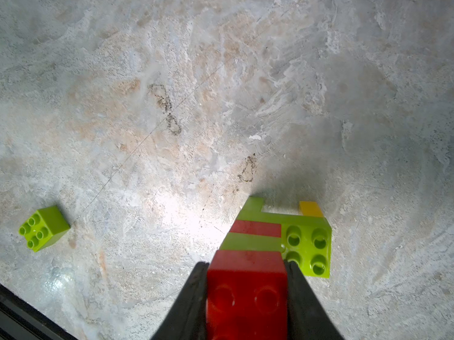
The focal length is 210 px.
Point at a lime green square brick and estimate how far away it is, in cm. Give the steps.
Position in the image: (44, 228)
Edges: (34, 213), (53, 243)
Span in pixels = sqrt((53 - 34)^2 + (243 - 213)^2) = 36 px
Physical span ≈ 3.6 cm
Distance = focal length * physical span / span in pixels = 210 * 3.6 / 36 = 21.0 cm
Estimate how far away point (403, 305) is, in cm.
18.3
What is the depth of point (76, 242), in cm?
23.5
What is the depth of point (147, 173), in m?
0.214
